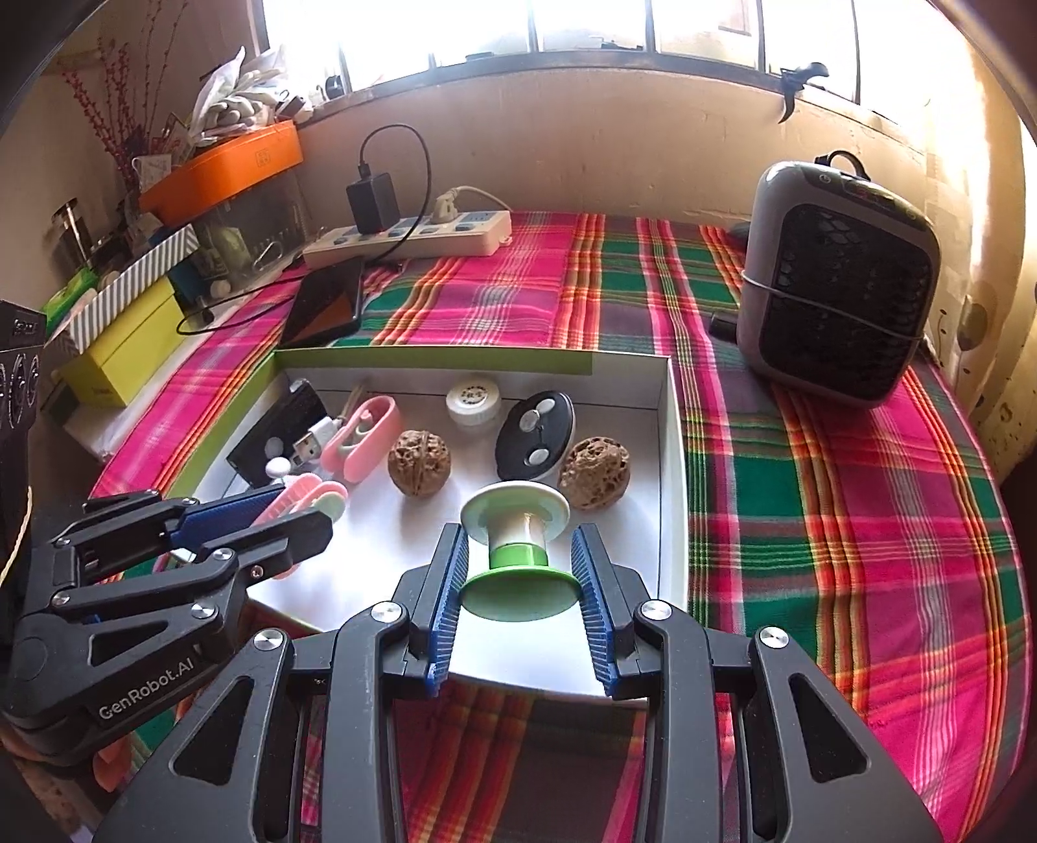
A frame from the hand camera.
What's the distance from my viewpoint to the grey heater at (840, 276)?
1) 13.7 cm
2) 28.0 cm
1)
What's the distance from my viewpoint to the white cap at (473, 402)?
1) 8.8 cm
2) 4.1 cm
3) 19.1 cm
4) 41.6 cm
3)
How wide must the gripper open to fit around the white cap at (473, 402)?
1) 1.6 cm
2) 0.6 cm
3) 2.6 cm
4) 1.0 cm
3)
